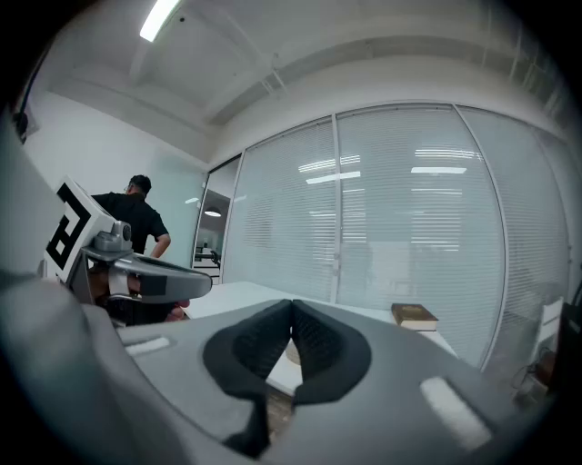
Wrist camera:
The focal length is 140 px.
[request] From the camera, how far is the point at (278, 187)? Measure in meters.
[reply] 1.165
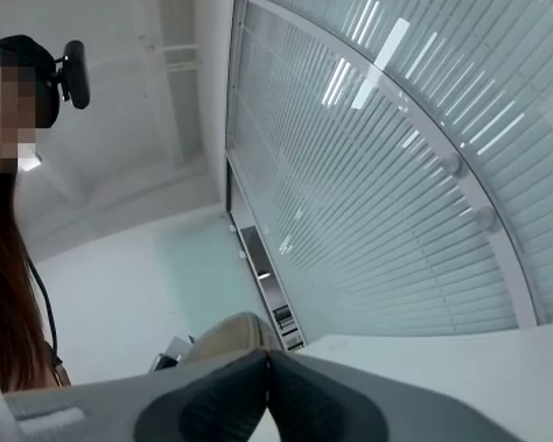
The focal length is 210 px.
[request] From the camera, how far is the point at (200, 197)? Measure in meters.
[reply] 2.739
